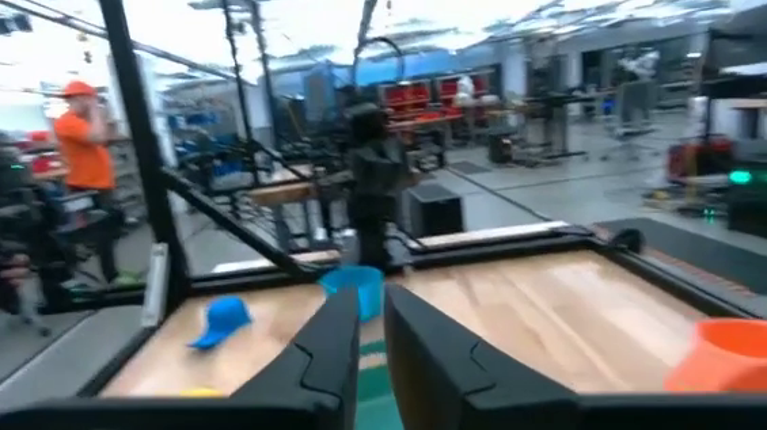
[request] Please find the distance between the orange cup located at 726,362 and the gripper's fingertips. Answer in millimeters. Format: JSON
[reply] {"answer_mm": 382}
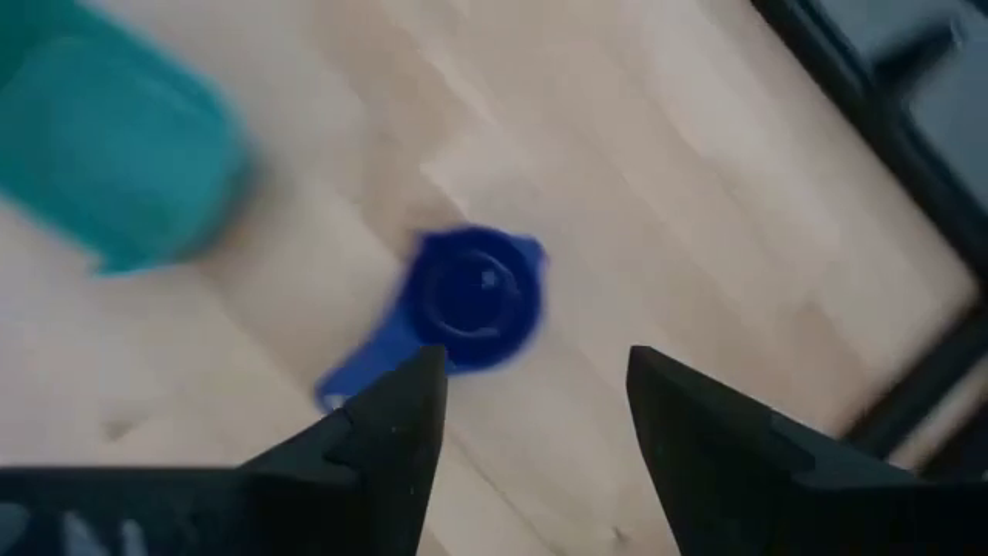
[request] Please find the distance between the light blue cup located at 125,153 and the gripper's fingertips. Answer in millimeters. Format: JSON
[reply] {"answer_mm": 290}
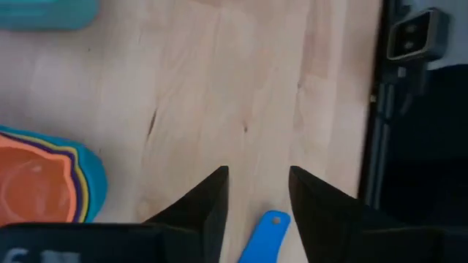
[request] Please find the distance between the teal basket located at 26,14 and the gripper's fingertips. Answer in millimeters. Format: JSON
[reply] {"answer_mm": 193}
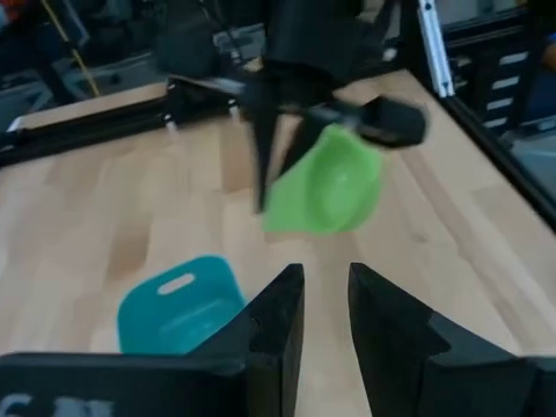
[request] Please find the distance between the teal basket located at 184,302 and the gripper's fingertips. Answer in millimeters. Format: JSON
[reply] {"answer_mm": 285}
